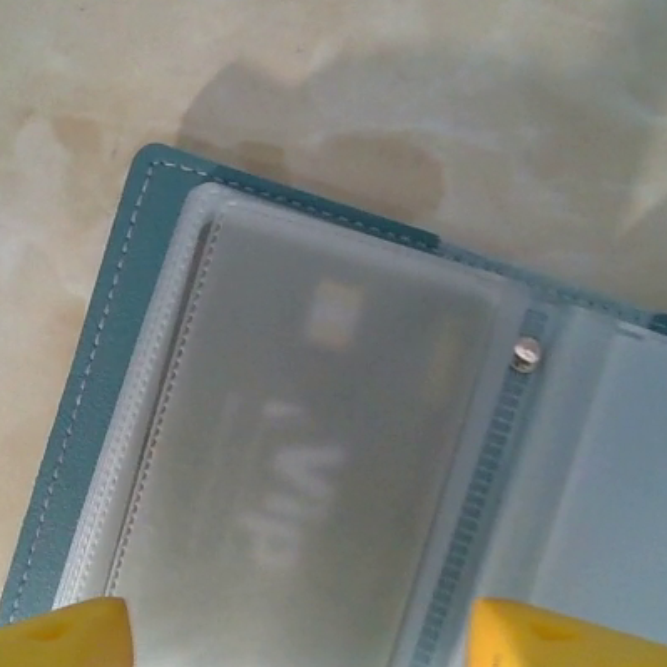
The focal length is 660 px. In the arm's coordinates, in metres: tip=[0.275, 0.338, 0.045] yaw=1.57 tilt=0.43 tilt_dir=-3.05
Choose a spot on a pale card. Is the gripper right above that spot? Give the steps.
Pale card: at (298, 477)
Spot straight below the gripper: (306, 576)
Offset right in the image ≈ -0.002 m
Offset up in the image ≈ 0.018 m
Image right, in the arm's axes = (cos(yaw), sin(yaw)) = (cos(1.57), sin(1.57)) = (0.001, 1.000)
Image up, in the arm's axes = (-sin(yaw), cos(yaw)) = (-1.000, 0.001)
Move = offset right · image right + offset up · image up = -0.002 · (0.001, 1.000) + 0.018 · (-1.000, 0.001) = (-0.018, -0.002) m
New position = tip + move = (0.275, 0.338) + (-0.018, -0.002) = (0.257, 0.336) m
Distance to move = √((-0.018)² + (-0.002)²) = 0.018 m
Lined up (within 0.02 m)? 0.018 < 0.02, so yes
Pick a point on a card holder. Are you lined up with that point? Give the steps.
Card holder: at (89, 393)
Spot straight below the gripper: (306, 576)
Offset right in the image ≈ -0.042 m
Offset up in the image ≈ 0.032 m
Image right, in the arm's axes = (cos(yaw), sin(yaw)) = (cos(1.57), sin(1.57)) = (0.001, 1.000)
Image up, in the arm's axes = (-sin(yaw), cos(yaw)) = (-1.000, 0.001)
Move = offset right · image right + offset up · image up = -0.042 · (0.001, 1.000) + 0.032 · (-1.000, 0.001) = (-0.032, -0.042) m
New position = tip + move = (0.275, 0.338) + (-0.032, -0.042) = (0.243, 0.296) m
Distance to move = √((-0.032)² + (-0.042)²) = 0.053 m
Lined up (within 0.02 m)? 0.053 ≥ 0.02, so no
